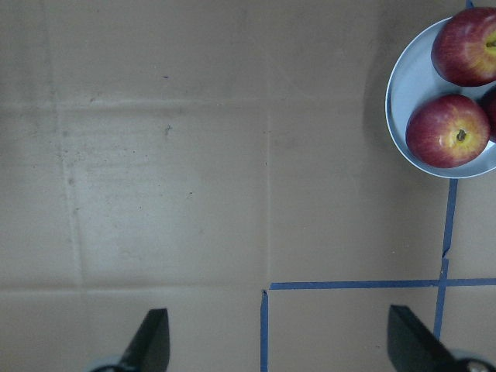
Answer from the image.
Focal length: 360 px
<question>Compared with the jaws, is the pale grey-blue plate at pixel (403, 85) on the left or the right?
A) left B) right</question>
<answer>B</answer>
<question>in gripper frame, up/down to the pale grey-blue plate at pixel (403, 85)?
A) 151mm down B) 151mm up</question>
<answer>B</answer>
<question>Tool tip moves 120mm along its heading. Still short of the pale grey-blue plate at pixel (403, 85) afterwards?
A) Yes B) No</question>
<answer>A</answer>
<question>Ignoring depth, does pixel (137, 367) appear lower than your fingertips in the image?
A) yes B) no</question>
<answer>A</answer>
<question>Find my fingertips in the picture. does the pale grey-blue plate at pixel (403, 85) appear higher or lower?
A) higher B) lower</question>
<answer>A</answer>
